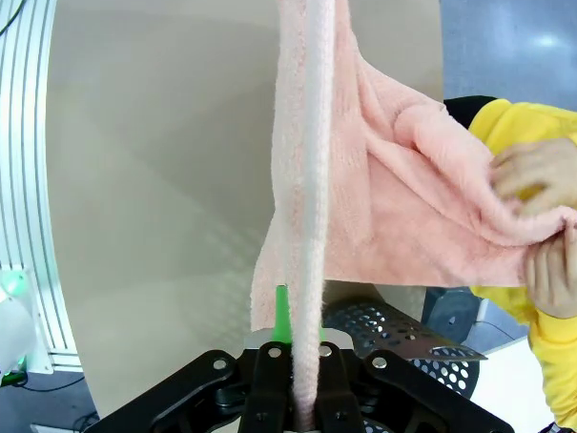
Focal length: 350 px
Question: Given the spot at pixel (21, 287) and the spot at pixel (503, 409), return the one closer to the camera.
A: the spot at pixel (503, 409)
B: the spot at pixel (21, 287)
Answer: B

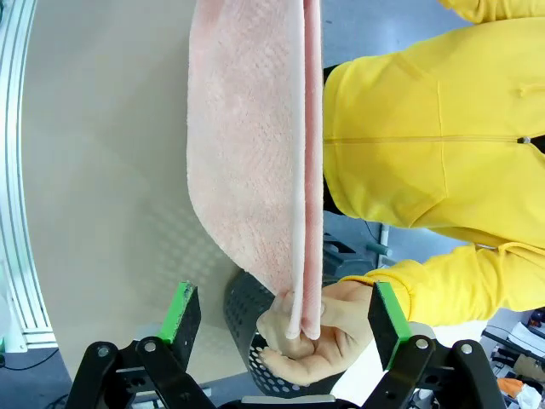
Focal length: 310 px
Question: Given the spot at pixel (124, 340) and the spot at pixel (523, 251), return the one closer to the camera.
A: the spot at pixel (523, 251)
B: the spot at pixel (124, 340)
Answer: A

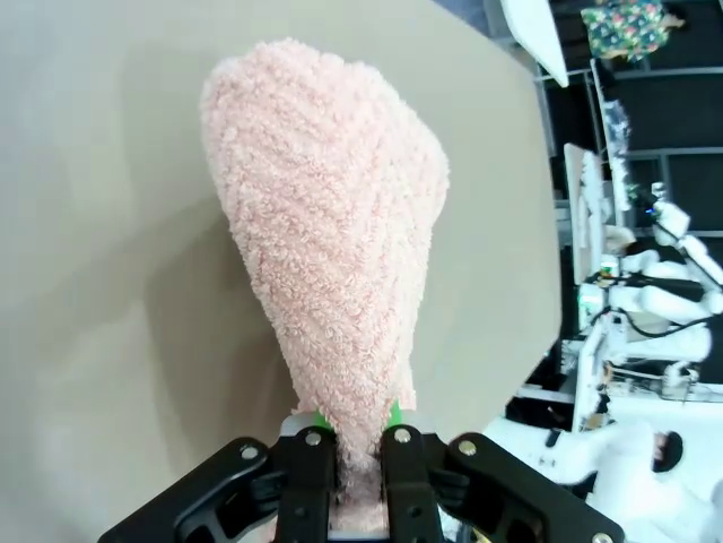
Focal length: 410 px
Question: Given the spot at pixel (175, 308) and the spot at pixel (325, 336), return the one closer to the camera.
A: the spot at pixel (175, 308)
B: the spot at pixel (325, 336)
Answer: B

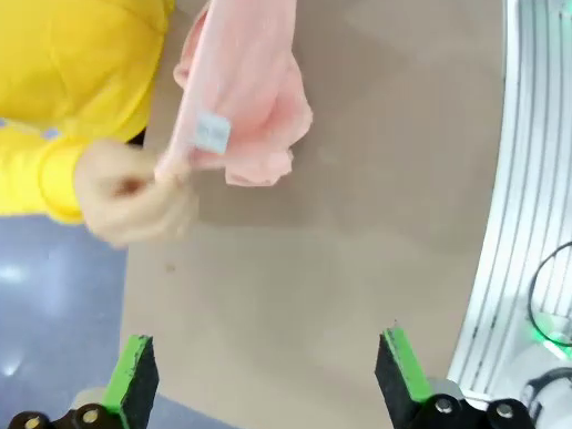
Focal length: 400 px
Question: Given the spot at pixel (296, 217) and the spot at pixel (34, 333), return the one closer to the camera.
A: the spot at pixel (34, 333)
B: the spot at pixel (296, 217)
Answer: B

